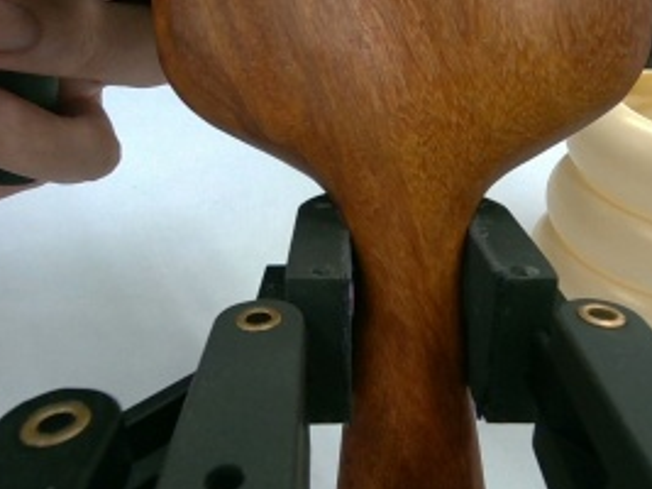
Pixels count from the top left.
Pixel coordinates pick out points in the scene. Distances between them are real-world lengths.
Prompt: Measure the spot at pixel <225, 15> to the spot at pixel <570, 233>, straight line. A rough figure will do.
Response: 18 cm

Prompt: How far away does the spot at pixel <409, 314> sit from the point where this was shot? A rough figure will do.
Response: 9 cm

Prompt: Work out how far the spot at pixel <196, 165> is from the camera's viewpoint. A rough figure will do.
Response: 35 cm

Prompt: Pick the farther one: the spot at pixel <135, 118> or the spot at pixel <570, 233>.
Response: The spot at pixel <135, 118>

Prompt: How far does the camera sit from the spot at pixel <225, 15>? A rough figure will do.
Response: 9 cm

